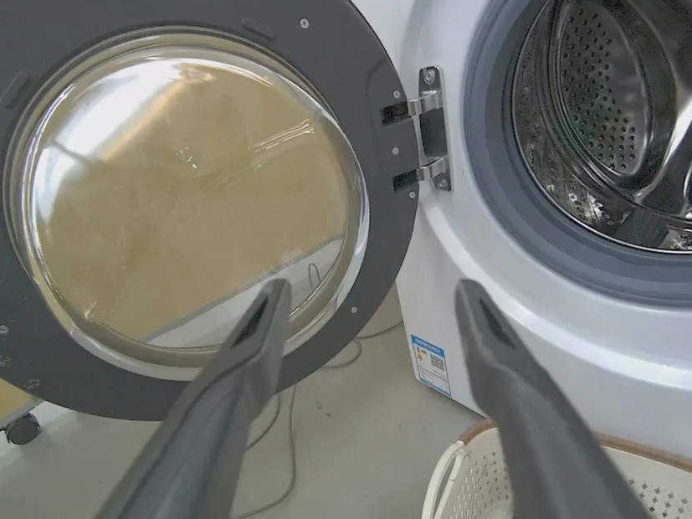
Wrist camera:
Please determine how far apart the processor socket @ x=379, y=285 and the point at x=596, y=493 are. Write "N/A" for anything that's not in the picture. N/A
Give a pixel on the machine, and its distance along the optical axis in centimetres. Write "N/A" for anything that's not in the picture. x=669, y=389, 37.8 cm
